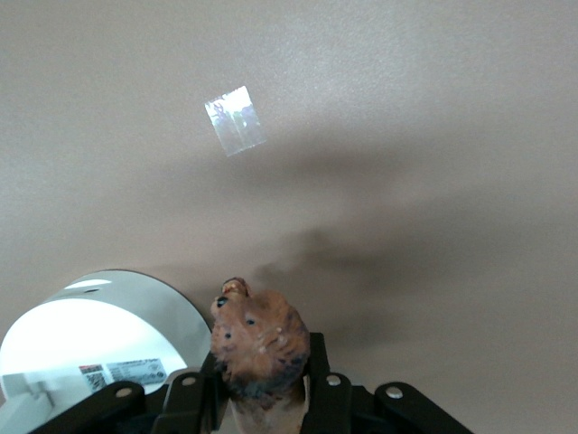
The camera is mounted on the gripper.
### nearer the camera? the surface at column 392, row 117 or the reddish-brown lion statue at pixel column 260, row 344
reddish-brown lion statue at pixel column 260, row 344

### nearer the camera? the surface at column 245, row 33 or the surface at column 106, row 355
surface at column 245, row 33

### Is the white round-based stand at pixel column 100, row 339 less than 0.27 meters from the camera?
yes

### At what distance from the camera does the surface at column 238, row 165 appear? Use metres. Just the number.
0.187

